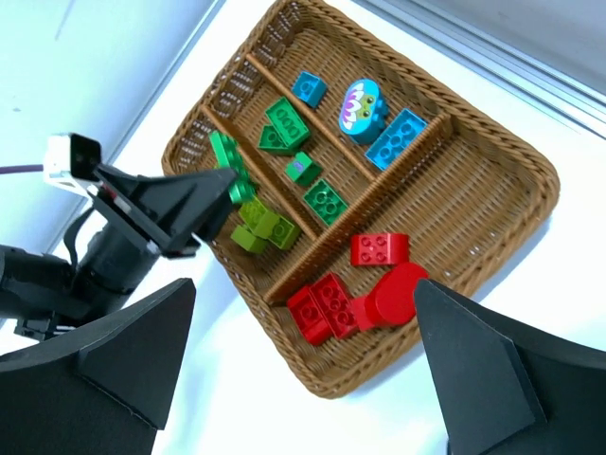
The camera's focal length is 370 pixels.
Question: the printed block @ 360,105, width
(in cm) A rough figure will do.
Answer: 5 centimeters.

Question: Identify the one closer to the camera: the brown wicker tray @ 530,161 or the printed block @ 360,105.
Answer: The brown wicker tray.

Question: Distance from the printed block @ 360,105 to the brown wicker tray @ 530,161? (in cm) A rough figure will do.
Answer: 18 centimeters.

